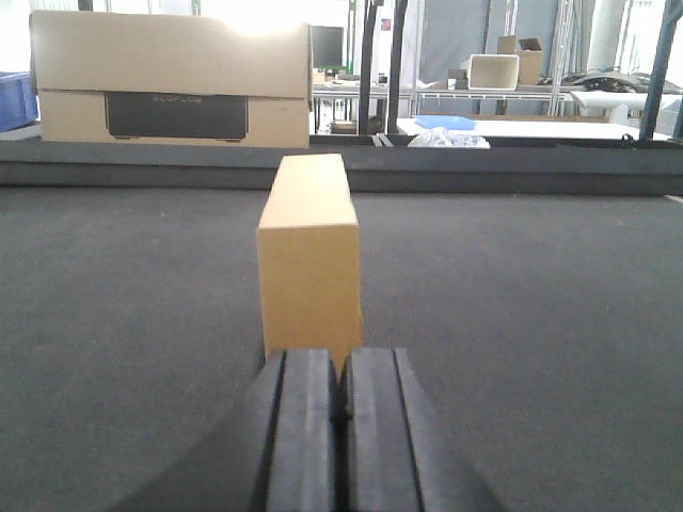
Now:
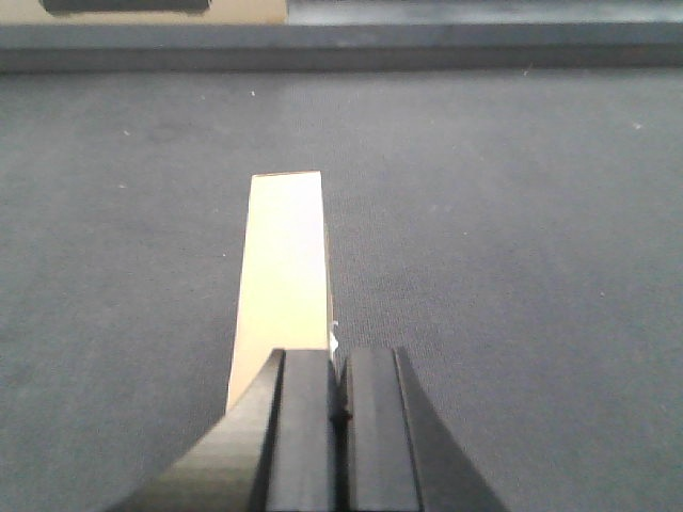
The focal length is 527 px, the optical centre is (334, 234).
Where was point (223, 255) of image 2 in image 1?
[243, 277]
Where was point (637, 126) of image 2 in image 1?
[621, 222]
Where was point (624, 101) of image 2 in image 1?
[606, 211]
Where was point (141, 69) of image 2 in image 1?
[181, 185]
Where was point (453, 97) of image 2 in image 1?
[452, 205]
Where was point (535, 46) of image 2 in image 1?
[519, 172]
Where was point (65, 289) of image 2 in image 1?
[93, 293]
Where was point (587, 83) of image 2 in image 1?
[571, 201]
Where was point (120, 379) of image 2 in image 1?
[136, 344]
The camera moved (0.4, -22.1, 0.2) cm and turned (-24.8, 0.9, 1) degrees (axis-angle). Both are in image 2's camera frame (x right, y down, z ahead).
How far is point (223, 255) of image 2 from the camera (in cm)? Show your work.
In image 1: (243, 277)
Lens distortion: small
Corrected for the turn = (243, 277) rotated by (24.8, -0.9, -1) degrees = (227, 42)
Parallax in y = 42 - 255 = -213 px
Pixels from centre = 42 - 234 = -192 px
Depth = (focal length * move down - pixels from centre * move ahead) / parallax = (527 * (-22.1) - (-192) * 0.2) / (-213) = (-11646.7 - (-38.4)) / (-213) = -11608.3 / (-213) = 54.5 cm
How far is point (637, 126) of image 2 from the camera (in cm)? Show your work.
In image 1: (621, 222)
Lens distortion: small
Corrected for the turn = (621, 222) rotated by (24.8, -0.9, -1) degrees = (640, -29)
Parallax in y = -29 - 126 = -155 px
Pixels from centre = -29 - 234 = -263 px
Depth = (focal length * move down - pixels from centre * move ahead) / parallax = (527 * (-22.1) - (-263) * 0.2) / (-155) = (-11646.7 - (-52.6)) / (-155) = -11594.1 / (-155) = 74.8 cm
